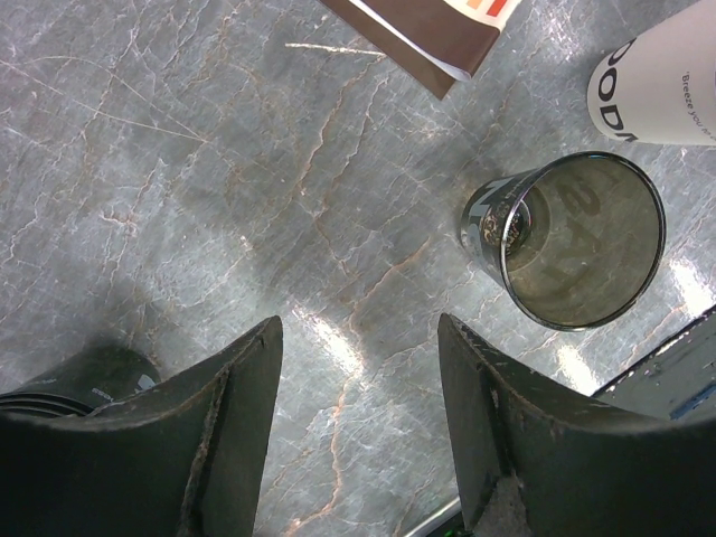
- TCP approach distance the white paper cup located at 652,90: 144 mm
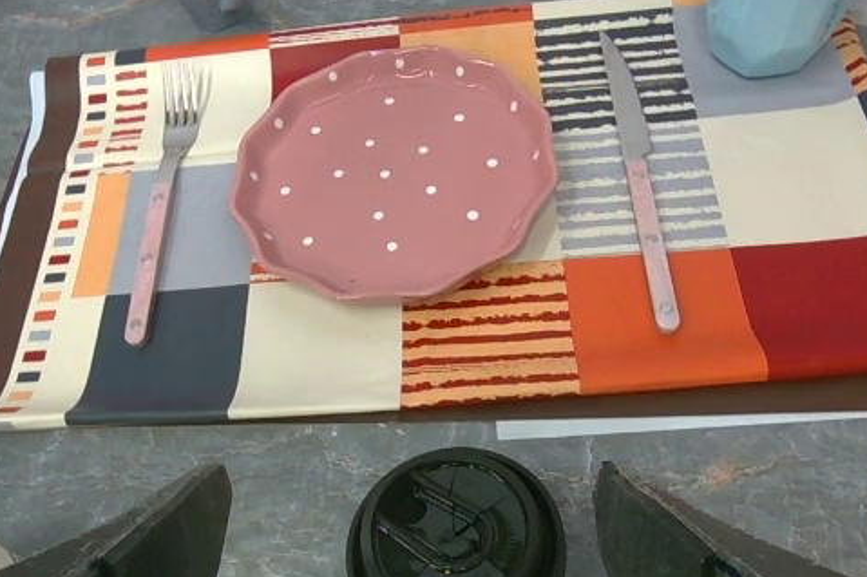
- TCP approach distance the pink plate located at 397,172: 299 mm
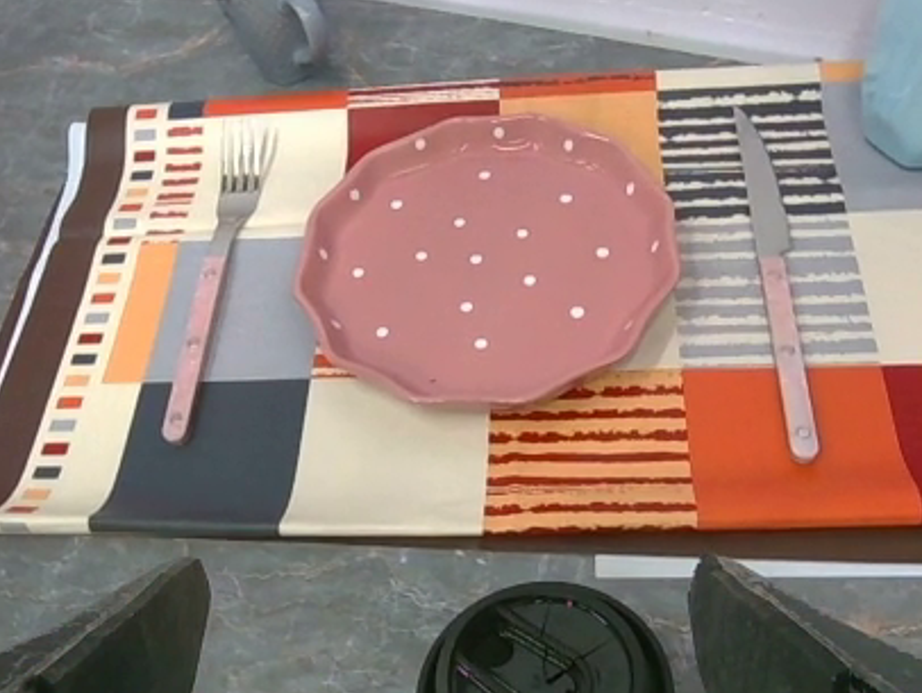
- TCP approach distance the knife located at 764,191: 333 mm
